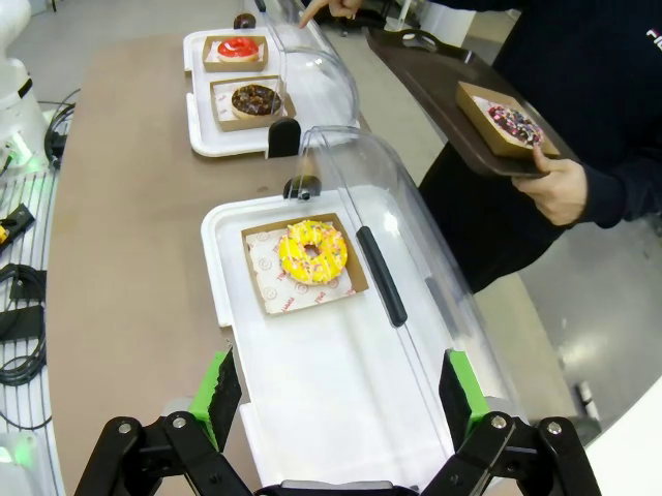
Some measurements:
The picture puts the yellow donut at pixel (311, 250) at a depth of 0.5 m.
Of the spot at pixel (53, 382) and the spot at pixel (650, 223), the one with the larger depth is the spot at pixel (650, 223).
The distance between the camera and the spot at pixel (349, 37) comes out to 2.7 m.
